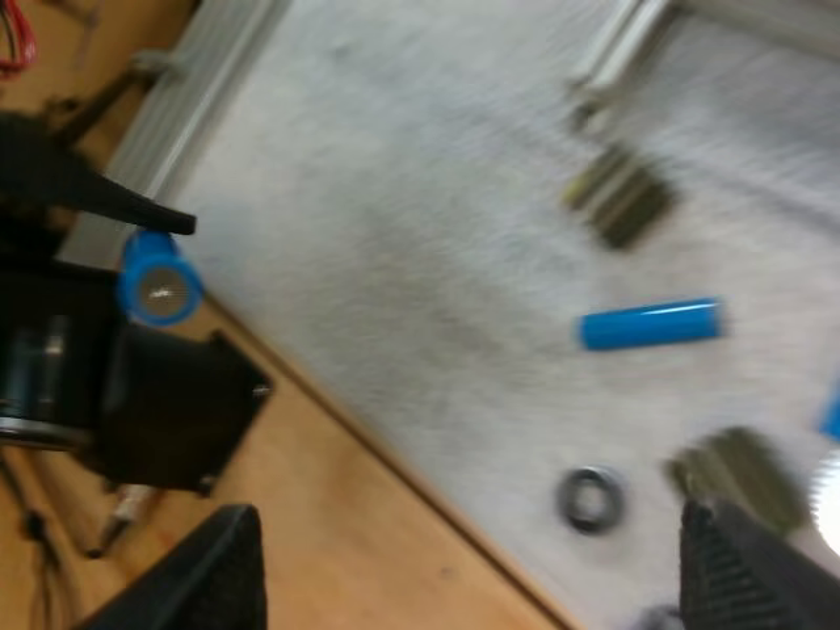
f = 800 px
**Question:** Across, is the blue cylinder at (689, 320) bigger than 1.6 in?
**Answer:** nope

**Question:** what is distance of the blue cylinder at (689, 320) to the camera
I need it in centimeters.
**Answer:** 36.2 cm

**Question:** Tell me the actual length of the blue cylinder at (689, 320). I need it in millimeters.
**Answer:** 64 mm

